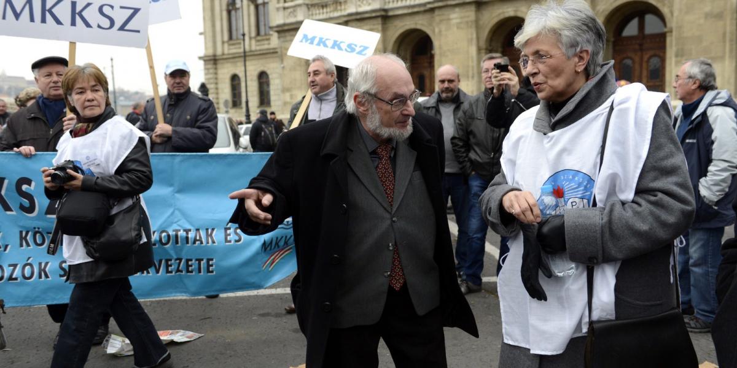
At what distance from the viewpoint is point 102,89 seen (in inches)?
146

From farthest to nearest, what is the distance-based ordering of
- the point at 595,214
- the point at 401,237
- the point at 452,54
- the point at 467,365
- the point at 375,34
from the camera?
the point at 452,54 > the point at 375,34 > the point at 467,365 > the point at 401,237 > the point at 595,214

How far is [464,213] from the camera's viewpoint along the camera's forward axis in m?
6.01

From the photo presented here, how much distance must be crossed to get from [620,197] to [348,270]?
1.09 m

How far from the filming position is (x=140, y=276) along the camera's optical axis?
4832mm

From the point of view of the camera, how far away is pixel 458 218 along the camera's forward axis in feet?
19.9

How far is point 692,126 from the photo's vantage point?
475 centimetres

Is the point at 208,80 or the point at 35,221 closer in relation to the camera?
the point at 35,221

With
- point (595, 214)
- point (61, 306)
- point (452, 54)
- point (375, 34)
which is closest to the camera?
point (595, 214)

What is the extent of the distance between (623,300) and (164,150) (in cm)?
436

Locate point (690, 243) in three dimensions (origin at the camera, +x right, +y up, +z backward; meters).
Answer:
(2.57, -0.47, -4.86)

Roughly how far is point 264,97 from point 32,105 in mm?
40557

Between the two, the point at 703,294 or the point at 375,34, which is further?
the point at 375,34

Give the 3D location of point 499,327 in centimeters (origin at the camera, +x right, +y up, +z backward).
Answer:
(102, -113, -476)

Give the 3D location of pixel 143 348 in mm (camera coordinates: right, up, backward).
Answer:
(-1451, -1063, -3920)

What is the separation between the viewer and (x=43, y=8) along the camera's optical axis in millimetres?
4613

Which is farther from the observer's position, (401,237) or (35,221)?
(35,221)

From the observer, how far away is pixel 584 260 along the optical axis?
2031 millimetres

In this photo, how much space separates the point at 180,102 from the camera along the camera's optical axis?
5613 millimetres

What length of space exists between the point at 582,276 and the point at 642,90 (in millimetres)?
663

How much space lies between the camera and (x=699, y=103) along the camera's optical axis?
4.75m

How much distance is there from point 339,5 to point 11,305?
99.9 ft

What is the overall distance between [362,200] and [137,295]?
3.07m
